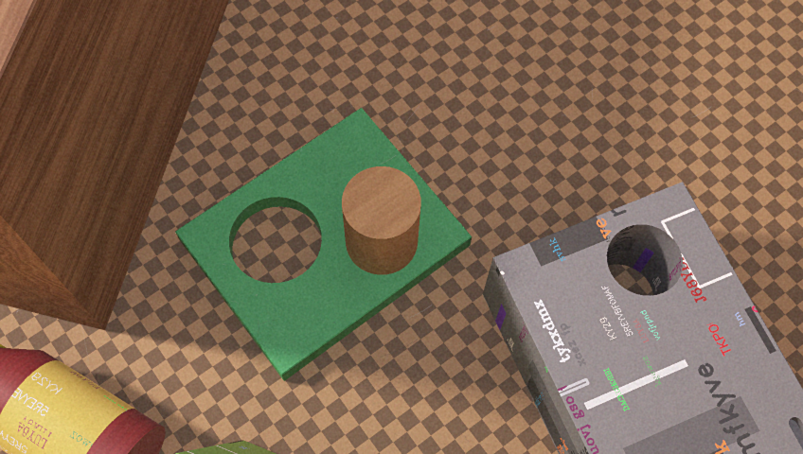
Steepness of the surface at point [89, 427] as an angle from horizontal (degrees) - 13 deg
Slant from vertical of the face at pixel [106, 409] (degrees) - 47 deg
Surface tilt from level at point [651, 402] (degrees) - 0 deg
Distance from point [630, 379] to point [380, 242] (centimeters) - 12.5 centimeters
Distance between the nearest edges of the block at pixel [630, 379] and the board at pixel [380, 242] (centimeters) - 2.4 centimeters
